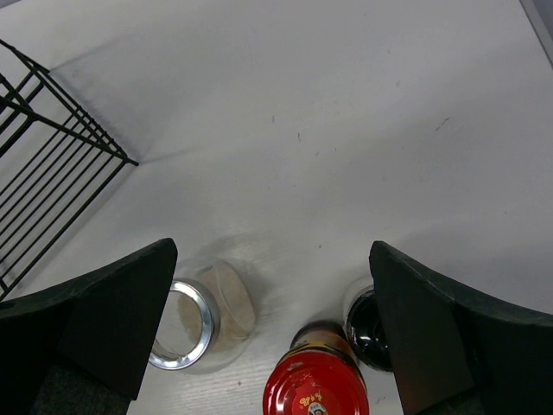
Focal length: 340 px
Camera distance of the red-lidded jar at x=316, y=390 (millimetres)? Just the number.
205
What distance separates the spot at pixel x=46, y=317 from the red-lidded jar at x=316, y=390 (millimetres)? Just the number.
174
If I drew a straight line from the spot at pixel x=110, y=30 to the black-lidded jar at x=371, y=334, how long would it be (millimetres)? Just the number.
466
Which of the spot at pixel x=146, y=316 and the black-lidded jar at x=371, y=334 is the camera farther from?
black-lidded jar at x=371, y=334
